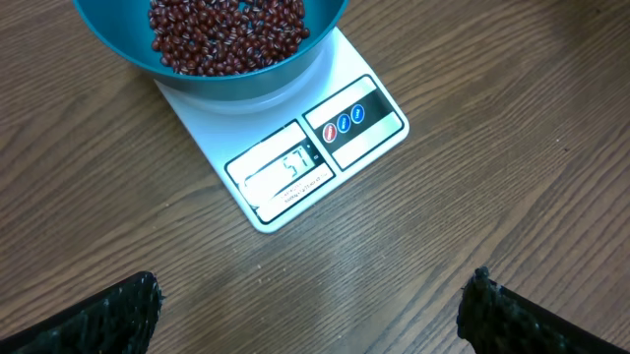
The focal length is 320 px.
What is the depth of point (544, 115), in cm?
29.5
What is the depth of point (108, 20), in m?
0.20
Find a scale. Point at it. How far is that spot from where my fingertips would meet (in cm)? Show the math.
Where the fingertips would meet: at (313, 291), depth ≈ 9.5 cm
Scale: at (289, 141), depth ≈ 25.0 cm
Forward = object depth - fingertip depth = 25.0 - 9.5 = 15.5 cm
Right of the fingertips ≈ -2.0 cm
Down from the fingertips ≈ -6.3 cm
Total distance = √(forward² + right² + down²) = √(15.5² + (-2.0)² + (-6.3)²) = 16.9 cm
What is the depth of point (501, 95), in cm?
29.6
